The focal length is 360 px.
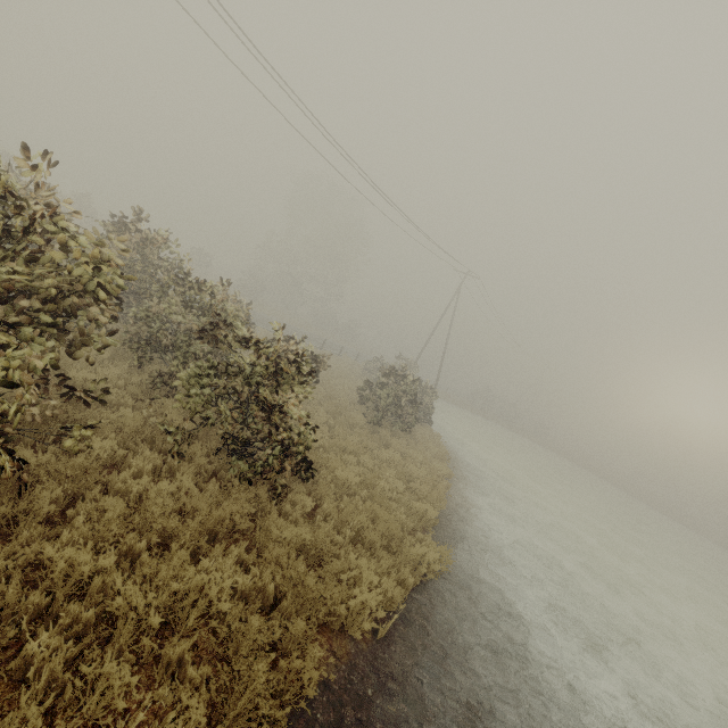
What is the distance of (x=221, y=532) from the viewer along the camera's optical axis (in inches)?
207

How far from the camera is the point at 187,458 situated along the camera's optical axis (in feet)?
22.0

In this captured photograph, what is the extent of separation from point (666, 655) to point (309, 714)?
11183 mm

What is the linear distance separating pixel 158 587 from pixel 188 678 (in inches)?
37.0

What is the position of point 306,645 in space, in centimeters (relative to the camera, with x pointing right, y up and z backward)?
(-73, -358, -463)

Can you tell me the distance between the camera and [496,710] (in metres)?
5.18

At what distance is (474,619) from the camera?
22.6 ft

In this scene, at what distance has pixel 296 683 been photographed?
384 centimetres

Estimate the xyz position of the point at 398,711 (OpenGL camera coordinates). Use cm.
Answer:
(42, -423, -443)

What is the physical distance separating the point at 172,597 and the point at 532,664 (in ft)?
20.9

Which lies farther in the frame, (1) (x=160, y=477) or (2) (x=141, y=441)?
(2) (x=141, y=441)

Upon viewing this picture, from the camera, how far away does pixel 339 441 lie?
10.8 meters

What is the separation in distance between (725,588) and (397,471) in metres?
25.6

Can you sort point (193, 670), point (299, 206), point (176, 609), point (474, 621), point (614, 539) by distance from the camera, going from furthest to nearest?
point (299, 206), point (614, 539), point (474, 621), point (176, 609), point (193, 670)

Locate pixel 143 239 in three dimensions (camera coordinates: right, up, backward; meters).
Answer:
(-6.59, 3.73, -10.91)

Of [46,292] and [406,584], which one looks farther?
[406,584]

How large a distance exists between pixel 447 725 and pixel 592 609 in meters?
7.80

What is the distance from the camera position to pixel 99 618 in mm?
3701

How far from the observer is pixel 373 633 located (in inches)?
211

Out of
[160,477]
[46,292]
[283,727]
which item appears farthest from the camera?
[160,477]

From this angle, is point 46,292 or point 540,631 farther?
point 540,631
